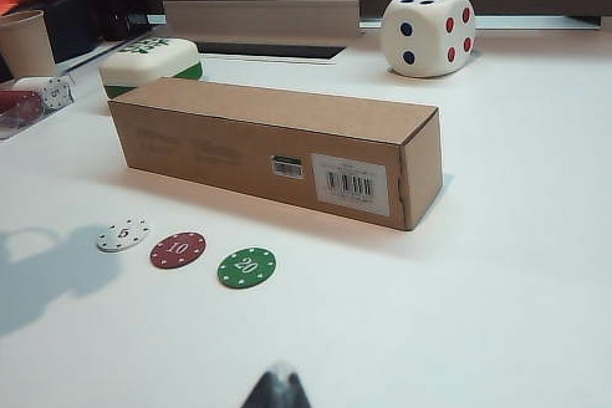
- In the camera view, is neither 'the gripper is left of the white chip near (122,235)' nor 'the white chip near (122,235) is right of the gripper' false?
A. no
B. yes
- A
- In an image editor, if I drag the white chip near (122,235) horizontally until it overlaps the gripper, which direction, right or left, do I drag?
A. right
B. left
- A
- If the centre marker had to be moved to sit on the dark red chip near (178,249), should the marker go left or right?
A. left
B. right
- A
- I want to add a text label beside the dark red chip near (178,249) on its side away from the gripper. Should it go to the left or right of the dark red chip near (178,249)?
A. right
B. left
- B
